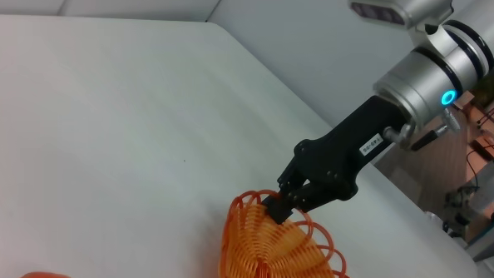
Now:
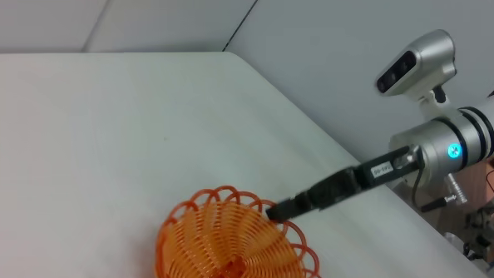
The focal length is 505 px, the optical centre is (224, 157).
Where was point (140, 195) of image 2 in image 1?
[118, 161]
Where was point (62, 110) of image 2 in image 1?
[36, 73]
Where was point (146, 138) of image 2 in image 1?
[125, 105]
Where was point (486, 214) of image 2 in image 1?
[465, 193]
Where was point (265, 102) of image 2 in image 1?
[249, 74]
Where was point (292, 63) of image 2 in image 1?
[276, 35]
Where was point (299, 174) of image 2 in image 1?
[282, 146]
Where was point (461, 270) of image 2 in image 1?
[439, 243]
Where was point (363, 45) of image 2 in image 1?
[349, 17]
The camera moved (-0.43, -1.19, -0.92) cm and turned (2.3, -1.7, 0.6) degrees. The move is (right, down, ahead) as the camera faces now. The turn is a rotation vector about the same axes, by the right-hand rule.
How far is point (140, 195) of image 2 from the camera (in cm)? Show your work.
Same point in image 1: (118, 161)
Lens distortion: small
Corrected for the turn = (118, 161) rotated by (-2.3, 1.7, -0.6) degrees = (134, 182)
Shift in y = 182 - 195 = -13 px
Pixels from centre = 182 - 157 = 25 px
Depth = (focal length * move down - pixels from centre * move ahead) / shift = (505 * (-1.19) - 25 * (-0.92)) / (-13) = (-600.95 - (-23)) / (-13) = -577.95 / (-13) = 44.5 cm
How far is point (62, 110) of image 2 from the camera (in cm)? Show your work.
Same point in image 1: (36, 73)
Lens distortion: small
Corrected for the turn = (36, 73) rotated by (-2.3, 1.7, -0.6) degrees = (53, 96)
Shift in y = 96 - 110 = -14 px
Pixels from centre = 96 - 157 = -61 px
Depth = (focal length * move down - pixels from centre * move ahead) / shift = (505 * (-1.19) - (-61) * (-0.92)) / (-14) = (-600.95 - 56.12) / (-14) = -657.07 / (-14) = 46.9 cm
